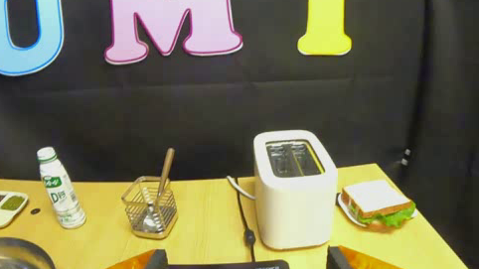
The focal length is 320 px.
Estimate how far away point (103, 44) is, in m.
0.794
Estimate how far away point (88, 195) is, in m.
0.749
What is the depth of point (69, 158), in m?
0.870
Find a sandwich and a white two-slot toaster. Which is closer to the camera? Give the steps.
Sandwich: pixel (377, 205), depth ~ 54.7 cm
White two-slot toaster: pixel (297, 178), depth ~ 48.7 cm
Depths: 48.7 < 54.7
Closer to the camera: white two-slot toaster
